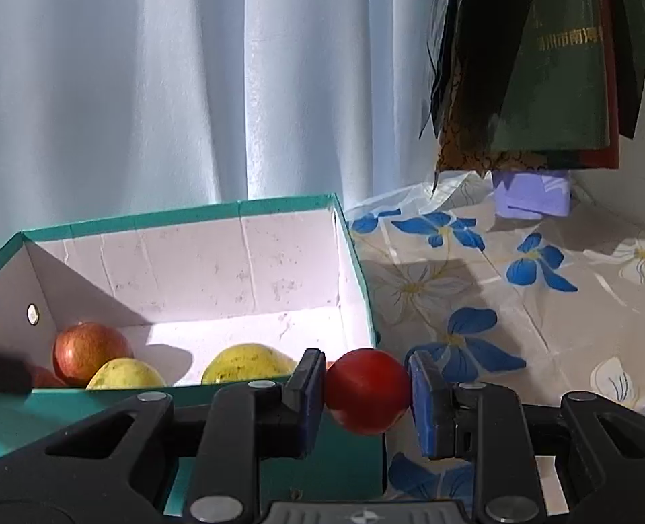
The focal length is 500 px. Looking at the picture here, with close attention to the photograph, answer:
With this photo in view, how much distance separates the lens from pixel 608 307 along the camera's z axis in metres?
0.40

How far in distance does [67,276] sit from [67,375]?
118mm

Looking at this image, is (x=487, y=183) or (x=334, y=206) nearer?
(x=334, y=206)

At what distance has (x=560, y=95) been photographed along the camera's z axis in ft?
1.03

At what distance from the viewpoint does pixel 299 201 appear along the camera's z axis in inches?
15.53

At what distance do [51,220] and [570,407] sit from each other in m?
0.56

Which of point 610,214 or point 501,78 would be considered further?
point 610,214

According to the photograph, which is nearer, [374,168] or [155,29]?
[155,29]

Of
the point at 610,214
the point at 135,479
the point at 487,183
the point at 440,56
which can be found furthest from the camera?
the point at 487,183

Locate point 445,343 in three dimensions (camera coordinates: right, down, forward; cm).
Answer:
(9.5, 6.4, 38.0)

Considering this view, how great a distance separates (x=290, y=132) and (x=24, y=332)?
0.35 metres

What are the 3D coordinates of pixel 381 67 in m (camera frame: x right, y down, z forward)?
(0.064, -0.219, 0.534)

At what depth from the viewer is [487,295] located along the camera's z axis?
0.43 metres

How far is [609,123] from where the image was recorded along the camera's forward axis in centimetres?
30.0

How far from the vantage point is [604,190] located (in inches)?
21.56

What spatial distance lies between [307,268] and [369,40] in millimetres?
268

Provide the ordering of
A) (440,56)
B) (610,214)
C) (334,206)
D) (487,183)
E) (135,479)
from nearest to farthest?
(135,479)
(440,56)
(334,206)
(610,214)
(487,183)

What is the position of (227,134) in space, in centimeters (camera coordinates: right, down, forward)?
(-10.7, -14.0, 53.9)

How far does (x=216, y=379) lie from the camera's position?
29.4 cm

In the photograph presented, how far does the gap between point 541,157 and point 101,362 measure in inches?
15.07

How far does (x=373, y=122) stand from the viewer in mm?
567

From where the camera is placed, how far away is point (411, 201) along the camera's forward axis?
611 millimetres

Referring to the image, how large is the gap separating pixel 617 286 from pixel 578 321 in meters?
0.08
